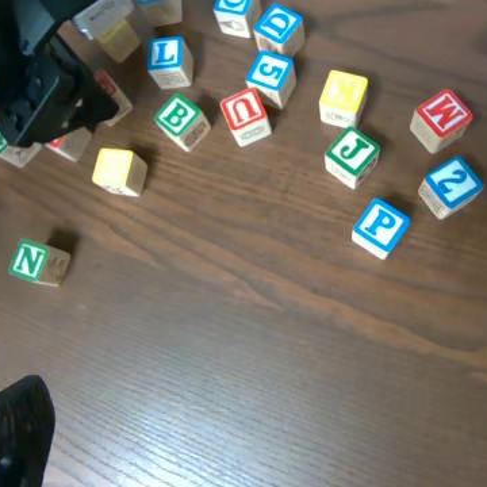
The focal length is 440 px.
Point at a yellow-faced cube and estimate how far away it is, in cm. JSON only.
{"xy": [121, 168], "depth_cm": 35.3}
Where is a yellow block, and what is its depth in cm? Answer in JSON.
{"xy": [342, 96], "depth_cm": 33.4}
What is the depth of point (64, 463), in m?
0.34
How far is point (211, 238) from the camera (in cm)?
36.0
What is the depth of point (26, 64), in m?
0.29
